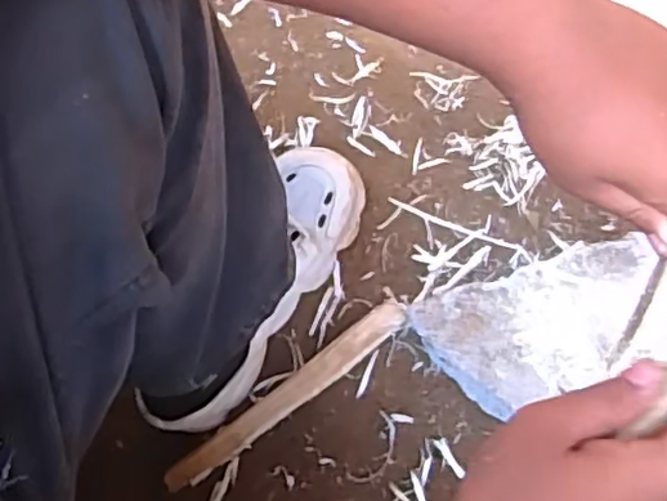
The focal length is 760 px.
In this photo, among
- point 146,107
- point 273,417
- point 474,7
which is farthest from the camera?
point 273,417

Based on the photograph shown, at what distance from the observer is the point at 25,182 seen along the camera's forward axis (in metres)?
0.34

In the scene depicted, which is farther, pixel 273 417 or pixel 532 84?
pixel 273 417

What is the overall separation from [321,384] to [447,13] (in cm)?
44.8

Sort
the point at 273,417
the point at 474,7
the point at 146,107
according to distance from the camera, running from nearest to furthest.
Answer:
the point at 474,7 < the point at 146,107 < the point at 273,417

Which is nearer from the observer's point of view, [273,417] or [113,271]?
[113,271]

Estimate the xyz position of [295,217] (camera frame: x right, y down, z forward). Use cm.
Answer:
(-3.2, -3.0, 66.4)

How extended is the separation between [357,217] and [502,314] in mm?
165

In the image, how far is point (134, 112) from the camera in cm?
33.9

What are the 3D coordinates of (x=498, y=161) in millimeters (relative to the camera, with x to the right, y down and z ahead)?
(167, -90, 747)

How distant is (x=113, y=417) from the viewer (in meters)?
0.73

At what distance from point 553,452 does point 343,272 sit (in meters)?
0.40

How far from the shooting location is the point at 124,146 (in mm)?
345

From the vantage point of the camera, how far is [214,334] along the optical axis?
1.934 feet

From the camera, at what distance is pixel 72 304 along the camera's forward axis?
379 millimetres

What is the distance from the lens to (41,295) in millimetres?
371

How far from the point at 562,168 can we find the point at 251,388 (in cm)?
45.7

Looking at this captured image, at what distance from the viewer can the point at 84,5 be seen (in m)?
0.30

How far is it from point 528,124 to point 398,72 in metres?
0.45

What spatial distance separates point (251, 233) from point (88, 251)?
0.645 ft

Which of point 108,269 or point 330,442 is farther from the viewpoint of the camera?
point 330,442

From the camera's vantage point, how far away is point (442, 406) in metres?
0.69

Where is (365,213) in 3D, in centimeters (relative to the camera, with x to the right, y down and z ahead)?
(3.1, -3.6, 71.4)
